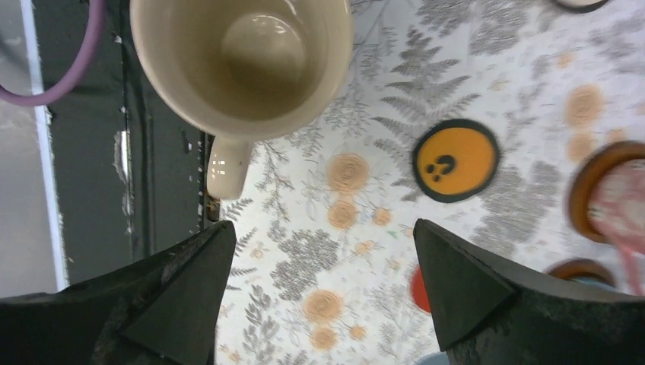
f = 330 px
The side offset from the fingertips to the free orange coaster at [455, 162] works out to 126 millimetres to the right.
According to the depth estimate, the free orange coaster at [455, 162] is 318 millimetres from the camera.
